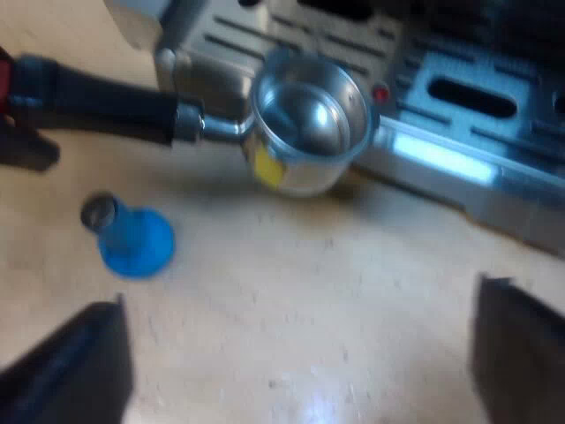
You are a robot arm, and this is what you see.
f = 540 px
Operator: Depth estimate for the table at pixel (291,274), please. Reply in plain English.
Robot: The depth of the table at pixel (291,274) is 373 mm.
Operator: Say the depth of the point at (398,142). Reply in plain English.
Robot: The distance from the camera to the point at (398,142) is 341 mm.
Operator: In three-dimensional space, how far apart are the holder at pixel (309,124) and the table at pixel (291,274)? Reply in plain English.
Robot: From the holder at pixel (309,124) to the table at pixel (291,274) it is 113 mm.
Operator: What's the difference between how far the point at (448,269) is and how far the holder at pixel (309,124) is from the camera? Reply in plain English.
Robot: Depth-wise, the point at (448,269) exceeds the holder at pixel (309,124) by 57 mm.
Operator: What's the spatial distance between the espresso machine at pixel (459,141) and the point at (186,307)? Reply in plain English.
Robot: The distance from the espresso machine at pixel (459,141) to the point at (186,307) is 209 mm.
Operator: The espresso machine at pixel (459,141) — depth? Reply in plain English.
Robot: The depth of the espresso machine at pixel (459,141) is 333 mm.
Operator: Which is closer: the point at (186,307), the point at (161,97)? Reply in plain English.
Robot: Between the point at (186,307) and the point at (161,97), the one that comes first in depth is the point at (161,97).
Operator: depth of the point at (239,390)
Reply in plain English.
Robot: From the lens, the point at (239,390) is about 349 mm away.
